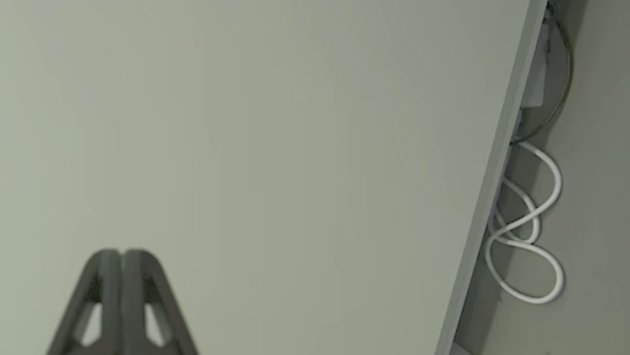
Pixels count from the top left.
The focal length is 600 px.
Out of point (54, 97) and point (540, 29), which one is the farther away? point (540, 29)
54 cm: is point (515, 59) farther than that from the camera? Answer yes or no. yes
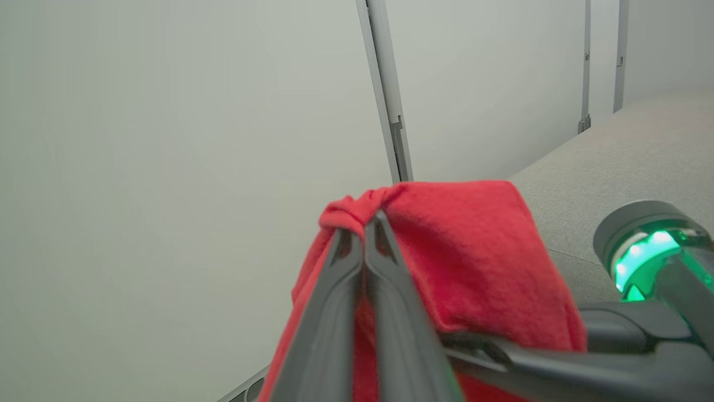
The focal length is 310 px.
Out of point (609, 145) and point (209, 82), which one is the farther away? point (609, 145)
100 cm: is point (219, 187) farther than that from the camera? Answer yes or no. no
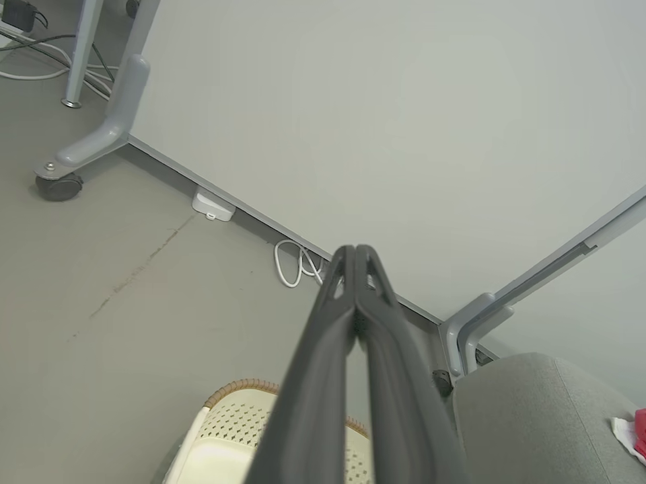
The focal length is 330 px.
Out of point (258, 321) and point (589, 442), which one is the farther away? point (258, 321)
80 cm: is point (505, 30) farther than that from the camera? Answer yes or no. no
